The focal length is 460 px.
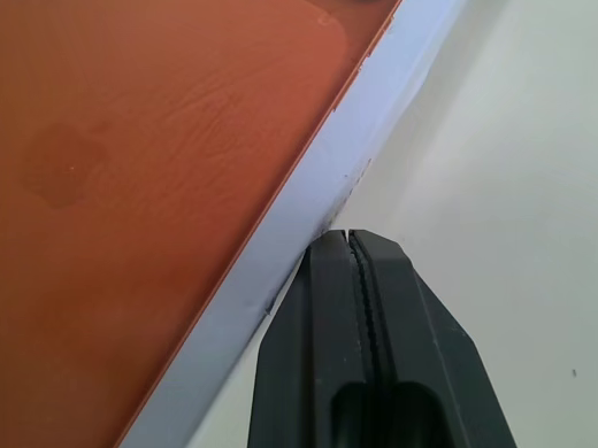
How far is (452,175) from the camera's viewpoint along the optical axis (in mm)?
143

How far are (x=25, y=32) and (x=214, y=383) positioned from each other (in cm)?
9.0

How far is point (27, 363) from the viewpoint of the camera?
0.088m

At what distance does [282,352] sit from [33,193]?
0.065 metres

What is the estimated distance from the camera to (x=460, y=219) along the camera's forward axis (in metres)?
0.141

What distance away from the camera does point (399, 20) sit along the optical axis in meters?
0.098

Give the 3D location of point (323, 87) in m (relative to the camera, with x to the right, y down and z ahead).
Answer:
(0.006, -0.031, 0.102)

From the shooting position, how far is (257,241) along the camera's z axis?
8.9cm

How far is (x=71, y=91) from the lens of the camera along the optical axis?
10.1cm

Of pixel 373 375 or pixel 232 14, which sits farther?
pixel 232 14

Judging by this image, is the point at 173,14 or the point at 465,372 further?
the point at 173,14

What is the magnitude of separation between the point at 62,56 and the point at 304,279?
3.06 inches

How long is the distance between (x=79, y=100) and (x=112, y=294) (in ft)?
0.144

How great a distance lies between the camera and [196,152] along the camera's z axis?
0.320 feet

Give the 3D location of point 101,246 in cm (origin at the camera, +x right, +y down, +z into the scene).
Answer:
(-4.0, 0.5, 9.3)

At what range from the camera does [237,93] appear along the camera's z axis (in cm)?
10.1

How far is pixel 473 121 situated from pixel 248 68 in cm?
8.1

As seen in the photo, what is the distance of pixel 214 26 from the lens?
0.344 ft

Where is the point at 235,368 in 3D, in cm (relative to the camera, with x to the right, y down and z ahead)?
(-1.2, 2.6, 8.4)

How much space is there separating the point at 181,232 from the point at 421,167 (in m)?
0.082
